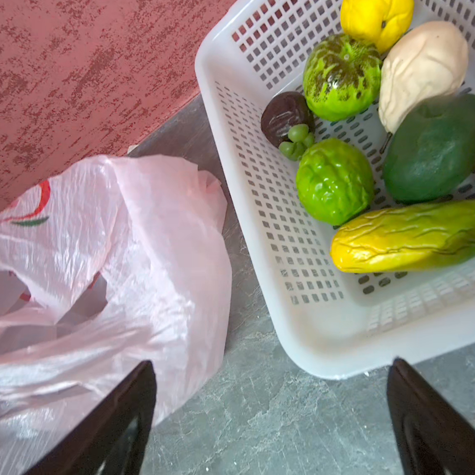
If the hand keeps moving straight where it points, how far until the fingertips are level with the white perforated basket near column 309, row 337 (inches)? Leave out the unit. 2.8
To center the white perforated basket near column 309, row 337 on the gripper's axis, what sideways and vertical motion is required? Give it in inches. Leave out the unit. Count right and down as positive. (+1.2, +2.5)
